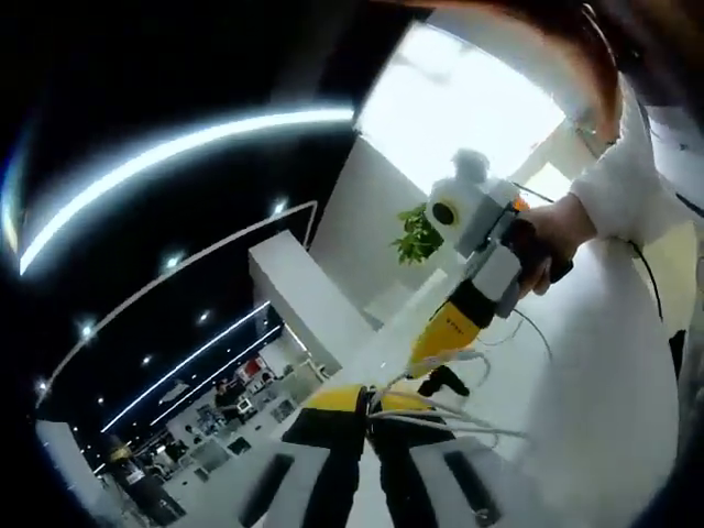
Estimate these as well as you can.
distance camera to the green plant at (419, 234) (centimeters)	91.5
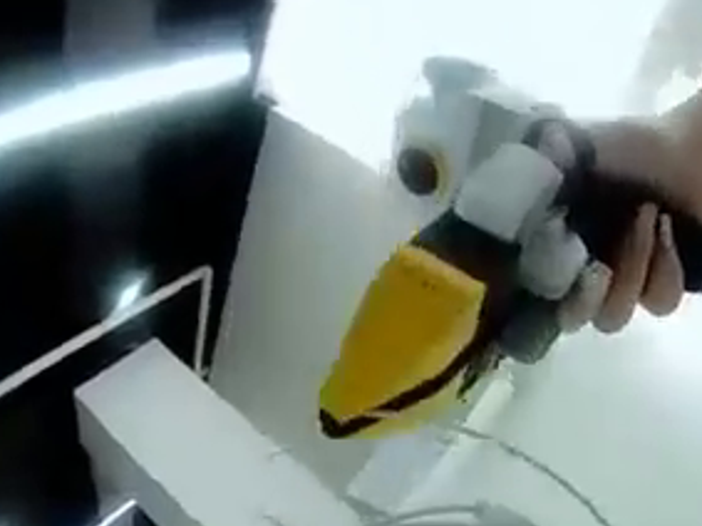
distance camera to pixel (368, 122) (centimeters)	260.5
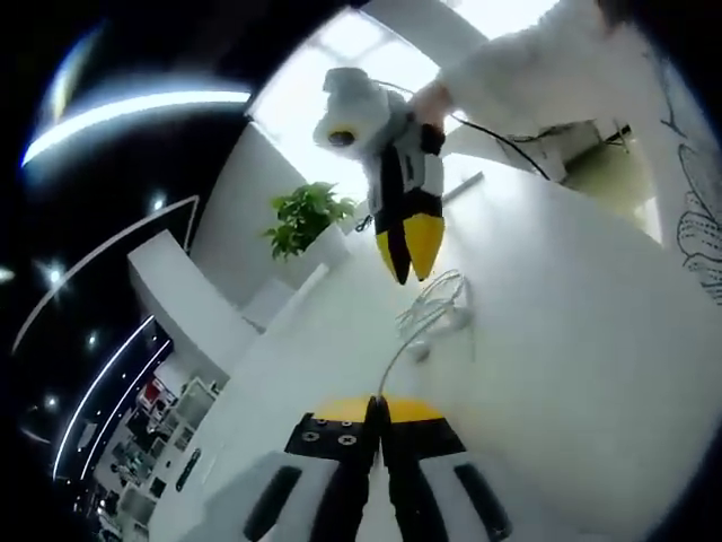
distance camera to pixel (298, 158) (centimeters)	212.7
